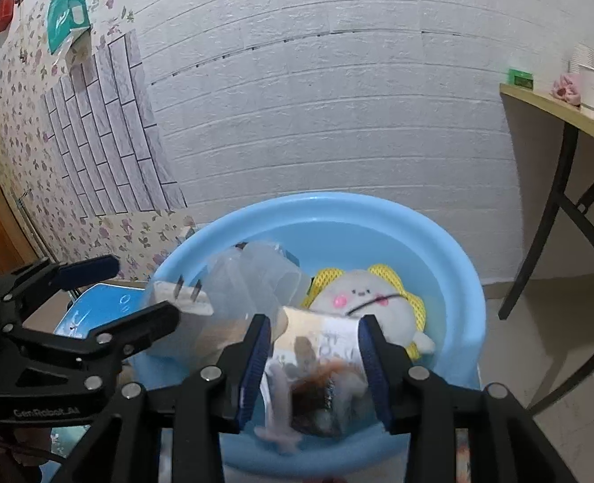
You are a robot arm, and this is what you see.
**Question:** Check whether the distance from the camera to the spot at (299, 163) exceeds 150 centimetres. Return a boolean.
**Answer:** false

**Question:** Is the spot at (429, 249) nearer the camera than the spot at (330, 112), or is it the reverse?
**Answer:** The nearer one is the spot at (429, 249).

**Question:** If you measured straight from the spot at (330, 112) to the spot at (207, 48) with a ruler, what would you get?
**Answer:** The distance is about 33.8 centimetres.

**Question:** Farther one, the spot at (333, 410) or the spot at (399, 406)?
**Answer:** The spot at (333, 410) is the farther one.

